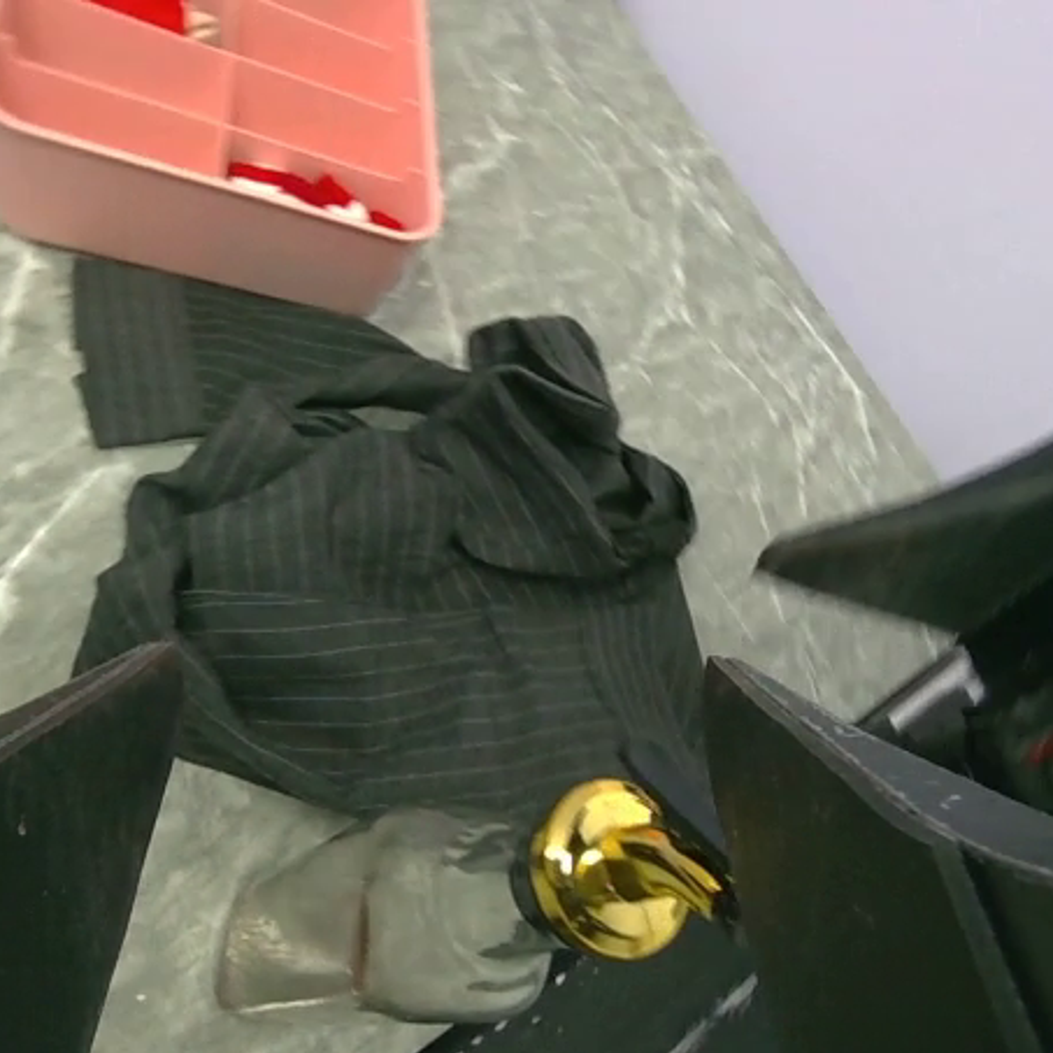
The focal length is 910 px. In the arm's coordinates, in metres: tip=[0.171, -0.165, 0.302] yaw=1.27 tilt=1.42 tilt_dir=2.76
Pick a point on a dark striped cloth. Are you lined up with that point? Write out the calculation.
Dark striped cloth: pixel (431, 614)
Going straight down, the gripper lands at: (156, 917)
Error right in the picture ≈ 0.105 m
Error up in the picture ≈ 0.151 m
Picture right, in the arm's axes = (cos(yaw), sin(yaw)) = (cos(1.27), sin(1.27)) = (0.296, 0.955)
Picture up, in the arm's axes = (-sin(yaw), cos(yaw)) = (-0.955, 0.296)
Move = error right * picture right + error up * picture up = 0.105 * (0.296, 0.955) + 0.151 * (-0.955, 0.296) = (-0.113, 0.145) m
New position = tip + move = (0.171, -0.165) + (-0.113, 0.145) = (0.058, -0.020) m
Length of the move = sqrt((-0.113)^2 + 0.145^2) = 0.184 m
Lined up (within 0.02 m)? 0.184 >= 0.02, so no
